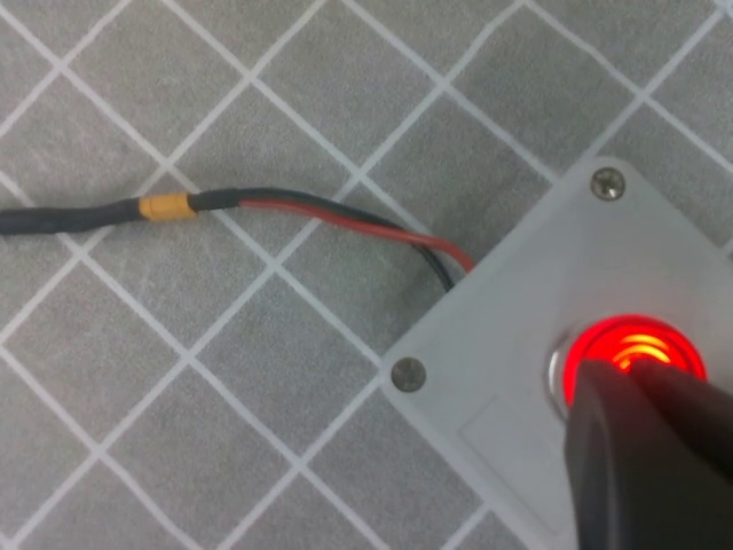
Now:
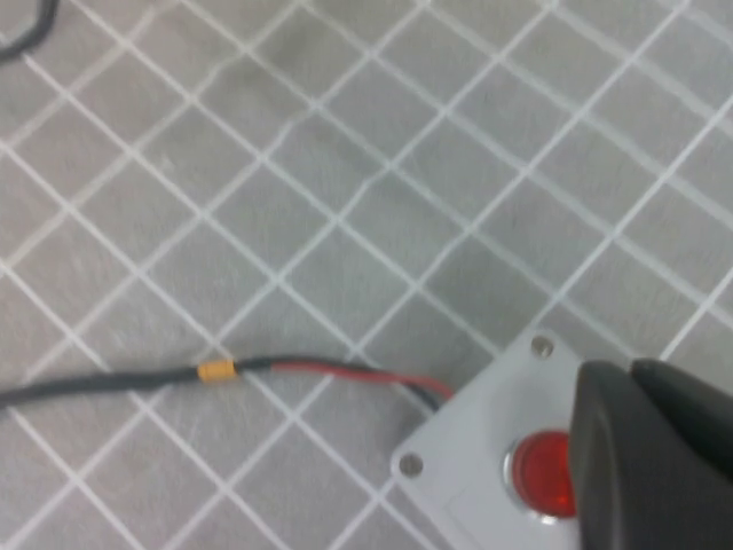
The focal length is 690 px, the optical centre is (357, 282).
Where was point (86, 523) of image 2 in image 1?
[12, 397]
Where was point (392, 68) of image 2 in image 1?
out of view
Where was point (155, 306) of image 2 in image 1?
[84, 116]
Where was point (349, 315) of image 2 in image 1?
[350, 127]
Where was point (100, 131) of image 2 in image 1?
out of view
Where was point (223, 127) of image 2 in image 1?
out of view
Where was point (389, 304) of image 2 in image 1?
[406, 110]
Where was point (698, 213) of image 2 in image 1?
out of view
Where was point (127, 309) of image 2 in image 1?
[48, 121]
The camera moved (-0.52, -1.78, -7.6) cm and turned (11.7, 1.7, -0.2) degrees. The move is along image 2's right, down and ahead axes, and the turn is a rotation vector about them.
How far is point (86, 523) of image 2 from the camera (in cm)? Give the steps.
In image 1: (12, 397)
Lens distortion: small
Corrected for the turn = (12, 397) rotated by (-11.7, -1.7, 0.2) degrees = (-36, 551)
Disparity in x = -36 − 86 = -122 px
Pixels from centre = -36 − 357 = -393 px
Depth = (focal length × move right − pixels from centre × move ahead) ÷ disparity = (690 × (-0.52) − (-393) × (-7.6)) ÷ (-122) = (-358.8 − 2986.8) ÷ (-122) = -3345.6 ÷ (-122) = 27.4 cm
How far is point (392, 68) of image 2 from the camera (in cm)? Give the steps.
In image 1: out of view, so can't triangulate
Depth by eye ≈ 32.7 cm
